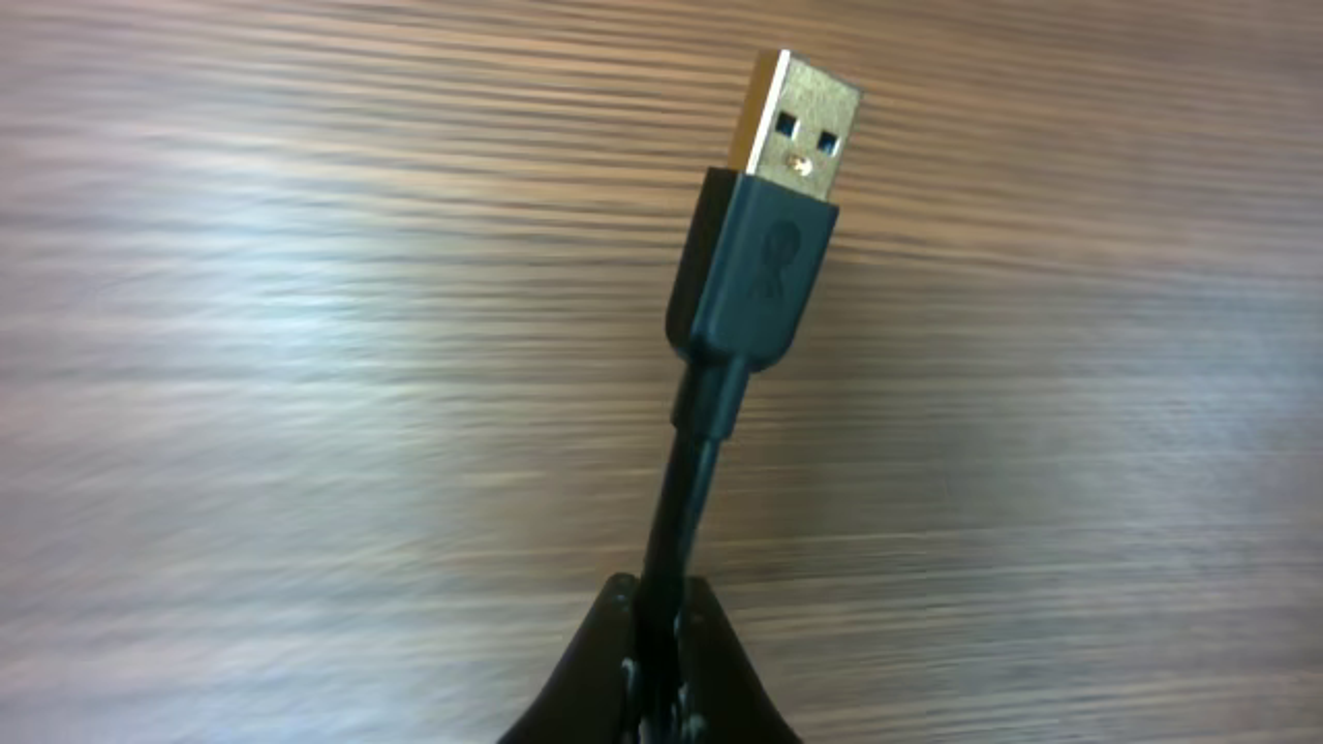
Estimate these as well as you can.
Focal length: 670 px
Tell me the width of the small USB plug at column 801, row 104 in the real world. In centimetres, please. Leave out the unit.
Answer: 1.2
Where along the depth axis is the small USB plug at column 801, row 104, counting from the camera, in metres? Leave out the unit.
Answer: 0.072
